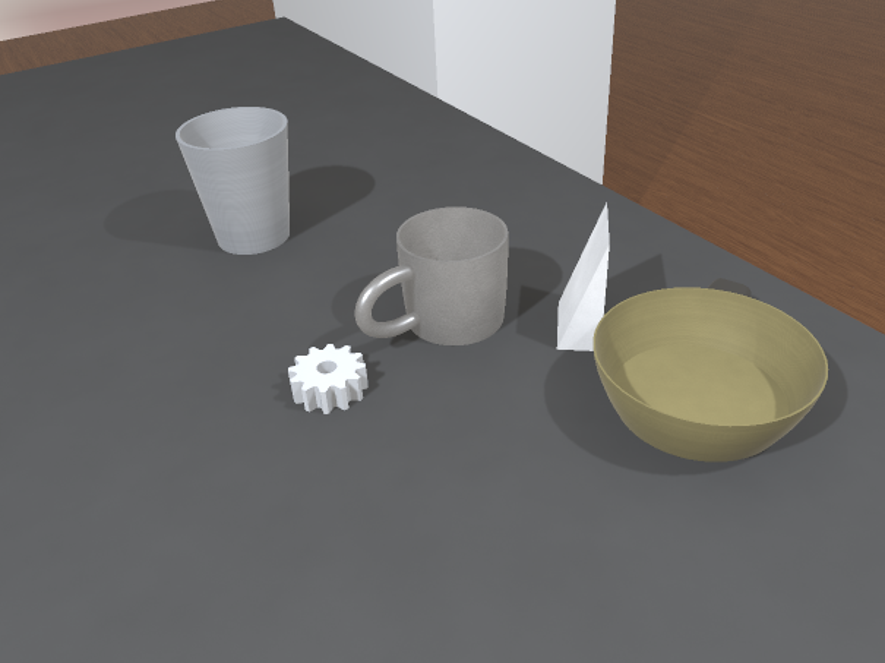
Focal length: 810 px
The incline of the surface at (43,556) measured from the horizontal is 0°.
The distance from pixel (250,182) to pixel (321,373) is 7.2 inches.
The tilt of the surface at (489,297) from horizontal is 87°.
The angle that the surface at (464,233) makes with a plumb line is 1°.
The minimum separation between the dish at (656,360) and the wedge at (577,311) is 0.3 inches.
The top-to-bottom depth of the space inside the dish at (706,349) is 1.3 inches.
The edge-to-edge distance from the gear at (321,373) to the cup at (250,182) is 6.1 inches.
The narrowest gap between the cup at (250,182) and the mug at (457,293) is 5.0 inches.
